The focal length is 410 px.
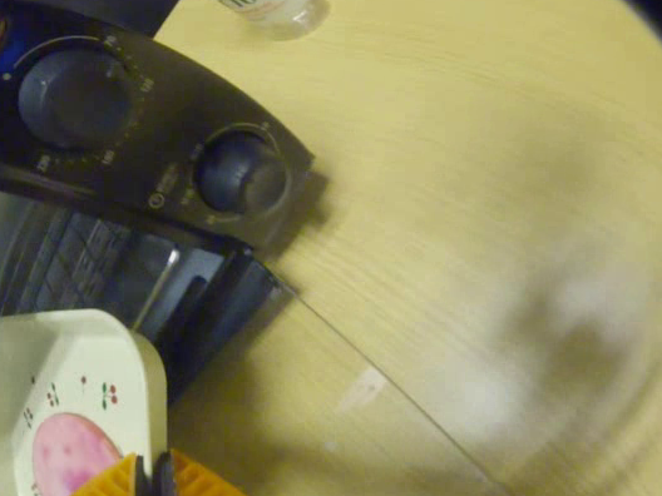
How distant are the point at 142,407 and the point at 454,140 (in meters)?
0.194

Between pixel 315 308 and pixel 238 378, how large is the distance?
0.066 m

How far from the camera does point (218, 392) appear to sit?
0.712 feet

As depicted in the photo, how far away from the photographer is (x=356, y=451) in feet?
0.558

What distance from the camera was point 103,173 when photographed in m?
0.116

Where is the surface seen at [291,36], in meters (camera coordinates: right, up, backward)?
(-0.008, 0.176, -0.263)

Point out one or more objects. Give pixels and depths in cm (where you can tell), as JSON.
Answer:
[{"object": "black electric oven", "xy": [44, 229]}, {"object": "white dish", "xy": [75, 381], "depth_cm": 14.6}]

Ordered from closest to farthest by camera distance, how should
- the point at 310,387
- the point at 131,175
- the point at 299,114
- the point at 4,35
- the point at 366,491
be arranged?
the point at 4,35 < the point at 131,175 < the point at 366,491 < the point at 310,387 < the point at 299,114

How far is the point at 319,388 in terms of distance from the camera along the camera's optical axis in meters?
0.191

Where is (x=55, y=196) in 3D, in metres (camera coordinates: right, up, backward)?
(-0.087, 0.022, -0.108)

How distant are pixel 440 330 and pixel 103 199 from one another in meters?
0.149

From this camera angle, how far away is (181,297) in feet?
0.633

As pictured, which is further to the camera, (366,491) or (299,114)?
(299,114)

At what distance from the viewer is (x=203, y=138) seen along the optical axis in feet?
0.463

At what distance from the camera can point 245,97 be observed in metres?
0.151

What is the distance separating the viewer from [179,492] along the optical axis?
0.094m

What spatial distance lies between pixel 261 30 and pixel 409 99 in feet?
0.453

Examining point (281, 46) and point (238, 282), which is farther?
point (281, 46)
